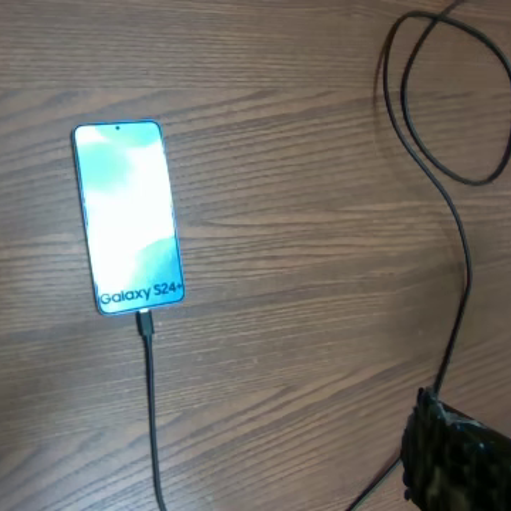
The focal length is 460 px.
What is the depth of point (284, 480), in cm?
43.1
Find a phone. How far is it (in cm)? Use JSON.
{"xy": [121, 151], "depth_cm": 38.5}
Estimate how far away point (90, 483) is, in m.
0.374
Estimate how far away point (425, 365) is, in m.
0.490
